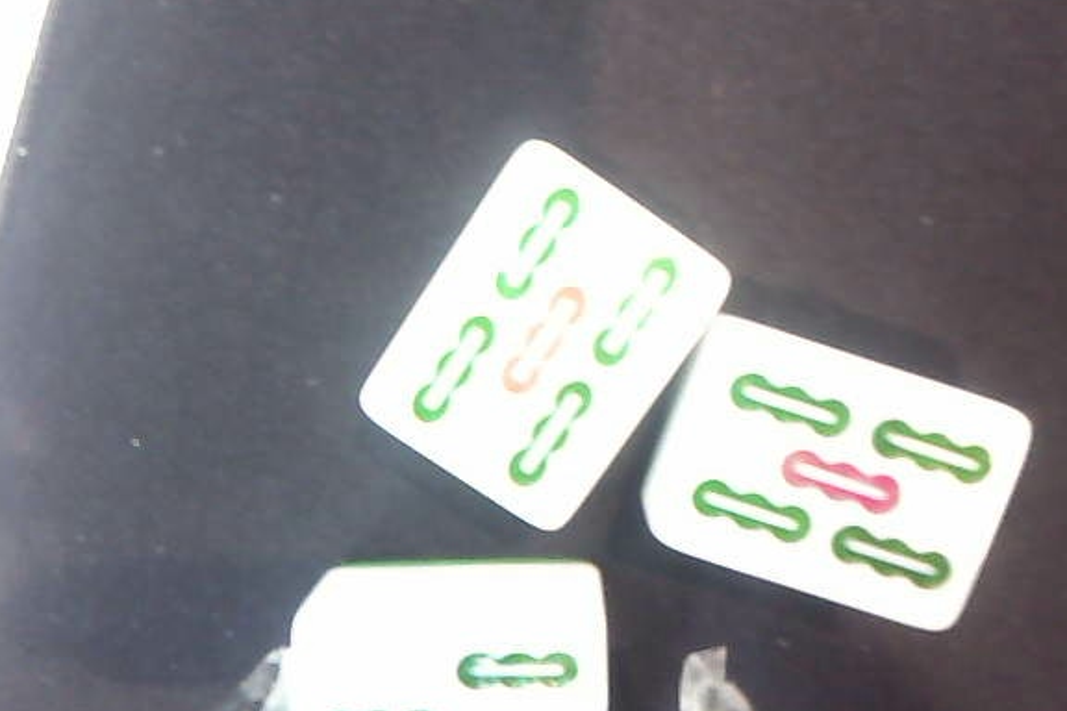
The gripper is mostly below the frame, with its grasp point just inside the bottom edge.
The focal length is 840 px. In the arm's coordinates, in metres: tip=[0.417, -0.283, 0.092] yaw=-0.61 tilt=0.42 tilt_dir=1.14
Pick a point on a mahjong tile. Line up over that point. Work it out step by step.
Mahjong tile: at (456, 695)
Where the gripper would land: (515, 609)
Gap right in the picture ≈ -0.007 m
Gap up in the picture ≈ -0.012 m
Picture right, in the arm's axes = (cos(yaw), sin(yaw)) = (cos(-0.61), sin(-0.61)) = (0.820, -0.573)
Picture up, in the arm's axes = (-sin(yaw), cos(yaw)) = (0.573, 0.820)
Move = gap right × picture right + gap up × picture up = -0.007 × (0.820, -0.573) + (-0.012) × (0.573, 0.820) = (-0.013, -0.006) m
Target = tip + move = (0.417, -0.283) + (-0.013, -0.006) = (0.404, -0.289) m
Length of the move = √((-0.013)² + (-0.006)²) = 0.014 m
Lined up before moving (within 0.02 m)? 0.014 < 0.02, so yes
